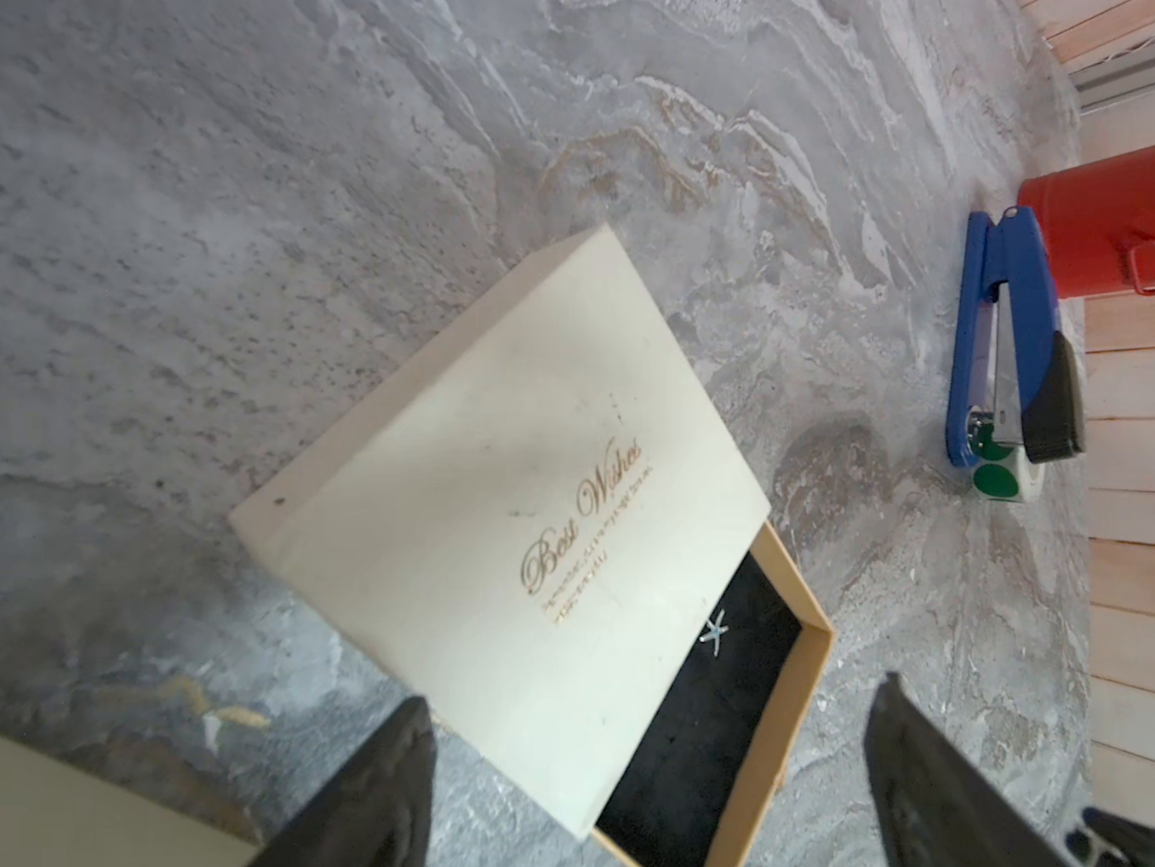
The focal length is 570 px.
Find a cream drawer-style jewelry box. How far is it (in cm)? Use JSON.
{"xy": [504, 502], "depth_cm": 11.4}
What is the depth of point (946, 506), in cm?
33.4
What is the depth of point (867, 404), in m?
0.278
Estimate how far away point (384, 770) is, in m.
0.077
